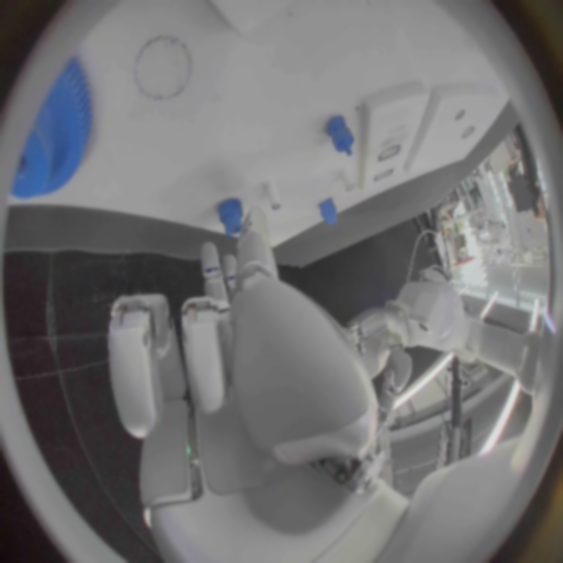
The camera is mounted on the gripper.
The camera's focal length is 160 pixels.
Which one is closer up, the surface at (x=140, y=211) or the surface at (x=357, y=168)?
The surface at (x=140, y=211), it seems.
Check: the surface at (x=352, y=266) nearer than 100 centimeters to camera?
Yes
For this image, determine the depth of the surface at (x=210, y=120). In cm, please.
Close to 6.2 centimeters.
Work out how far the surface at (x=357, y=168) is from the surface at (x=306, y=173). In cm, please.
It's about 6.2 centimeters.
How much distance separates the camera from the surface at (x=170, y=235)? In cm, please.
Around 14.4 centimeters.
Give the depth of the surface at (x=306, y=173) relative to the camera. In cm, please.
Its depth is about 13.2 centimeters.
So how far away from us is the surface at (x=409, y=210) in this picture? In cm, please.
It's 36.7 centimeters away.
